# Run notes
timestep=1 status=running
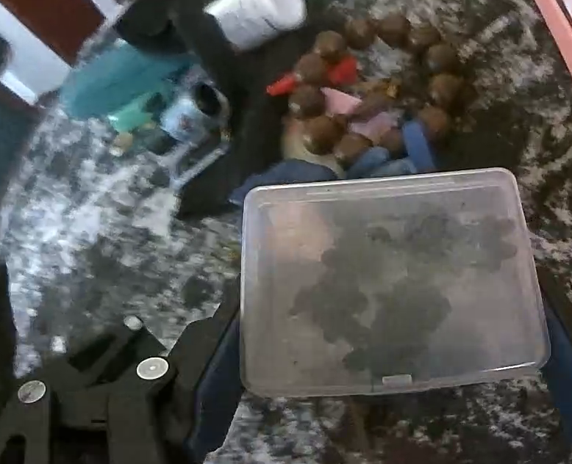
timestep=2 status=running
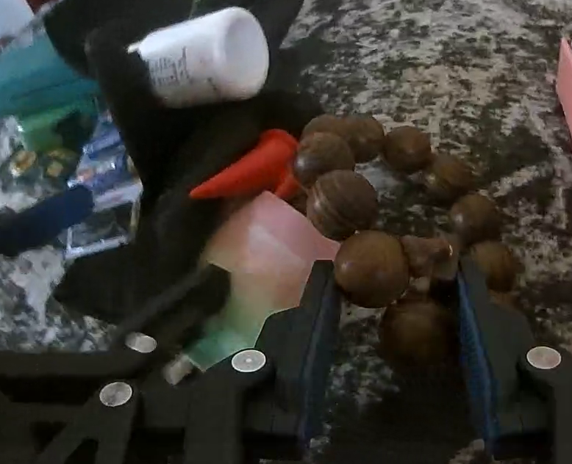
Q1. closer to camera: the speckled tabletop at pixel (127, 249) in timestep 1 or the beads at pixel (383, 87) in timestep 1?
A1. The beads.

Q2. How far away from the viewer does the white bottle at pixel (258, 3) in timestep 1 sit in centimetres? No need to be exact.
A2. 25 centimeters.

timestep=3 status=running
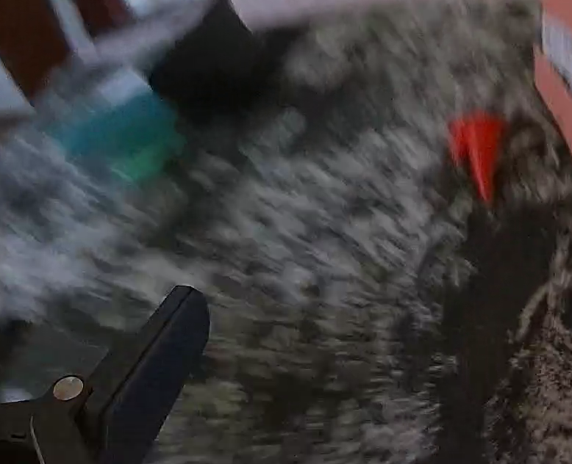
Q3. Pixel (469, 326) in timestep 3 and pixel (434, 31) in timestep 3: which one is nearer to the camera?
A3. Pixel (469, 326) in timestep 3.

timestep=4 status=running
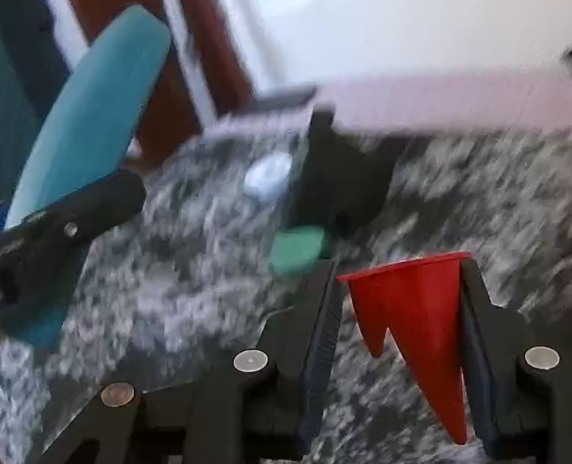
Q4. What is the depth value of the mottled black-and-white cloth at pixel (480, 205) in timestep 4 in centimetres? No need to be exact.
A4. 41 centimeters.

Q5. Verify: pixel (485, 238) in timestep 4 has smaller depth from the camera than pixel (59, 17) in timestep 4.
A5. Yes.

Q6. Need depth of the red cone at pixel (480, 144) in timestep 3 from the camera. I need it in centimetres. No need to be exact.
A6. 24 centimeters.

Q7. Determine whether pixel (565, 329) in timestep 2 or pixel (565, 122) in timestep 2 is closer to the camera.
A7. Pixel (565, 329) in timestep 2.

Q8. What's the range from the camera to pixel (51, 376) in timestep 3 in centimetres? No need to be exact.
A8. 28 centimeters.

